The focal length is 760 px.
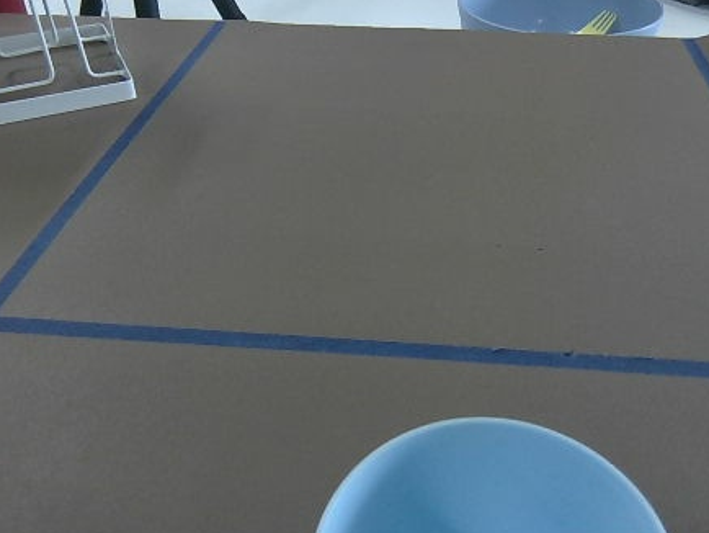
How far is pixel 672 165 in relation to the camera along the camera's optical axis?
1.484 feet

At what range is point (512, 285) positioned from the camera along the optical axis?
0.367m

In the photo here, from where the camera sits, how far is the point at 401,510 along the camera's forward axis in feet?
0.647

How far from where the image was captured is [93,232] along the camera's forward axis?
0.414 meters

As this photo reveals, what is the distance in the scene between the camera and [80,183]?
0.455 m

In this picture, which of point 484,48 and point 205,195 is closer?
point 205,195

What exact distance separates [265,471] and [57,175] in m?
0.263

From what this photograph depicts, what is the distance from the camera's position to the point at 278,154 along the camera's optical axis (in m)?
0.476

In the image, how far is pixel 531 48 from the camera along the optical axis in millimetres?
608

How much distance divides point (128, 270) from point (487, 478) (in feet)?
0.809

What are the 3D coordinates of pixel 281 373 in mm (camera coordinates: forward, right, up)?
(325, -31, -45)

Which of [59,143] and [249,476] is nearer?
[249,476]

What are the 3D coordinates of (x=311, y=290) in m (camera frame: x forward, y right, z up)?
(0.369, -0.021, -0.011)

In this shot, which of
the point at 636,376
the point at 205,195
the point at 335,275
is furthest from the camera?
the point at 205,195

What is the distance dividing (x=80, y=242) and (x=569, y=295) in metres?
0.251

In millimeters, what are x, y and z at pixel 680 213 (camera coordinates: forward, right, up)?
(411, 181, 29)

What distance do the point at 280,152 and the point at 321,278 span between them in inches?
5.19

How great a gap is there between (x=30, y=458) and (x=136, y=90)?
0.330 m

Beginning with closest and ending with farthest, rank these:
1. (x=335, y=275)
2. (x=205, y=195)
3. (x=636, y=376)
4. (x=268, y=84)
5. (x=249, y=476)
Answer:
(x=249, y=476) < (x=636, y=376) < (x=335, y=275) < (x=205, y=195) < (x=268, y=84)

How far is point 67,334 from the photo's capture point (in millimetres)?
350

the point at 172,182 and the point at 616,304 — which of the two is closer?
the point at 616,304

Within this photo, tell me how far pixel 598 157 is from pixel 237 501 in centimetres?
31.0

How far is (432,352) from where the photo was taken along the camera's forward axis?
331 millimetres
